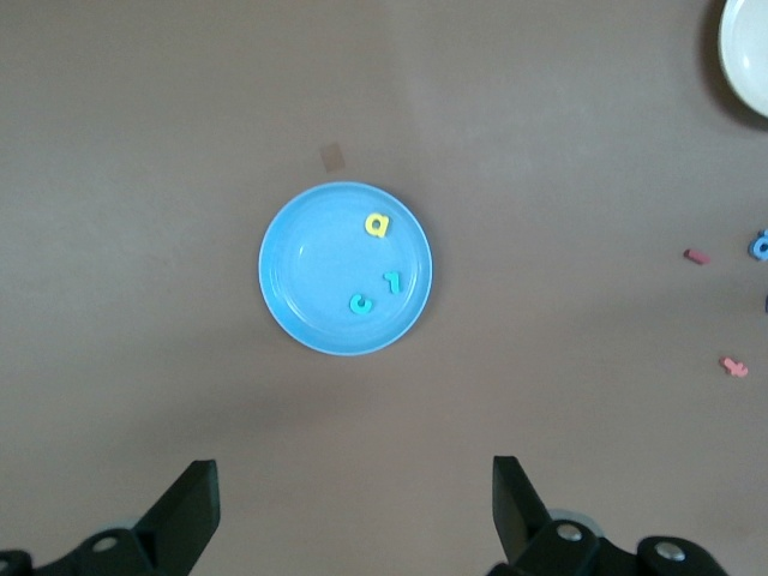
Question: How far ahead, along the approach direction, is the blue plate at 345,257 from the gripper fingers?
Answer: About 0.390 metres, forward only.

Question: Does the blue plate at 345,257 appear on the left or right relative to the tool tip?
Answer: Left for the blue plate at 345,257.

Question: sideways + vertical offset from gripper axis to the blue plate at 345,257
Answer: Move the gripper 0.040 metres left and 0.070 metres up.

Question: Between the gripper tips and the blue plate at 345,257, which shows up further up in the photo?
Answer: The blue plate at 345,257 is further up in the photo.

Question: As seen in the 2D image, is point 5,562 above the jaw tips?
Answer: No.

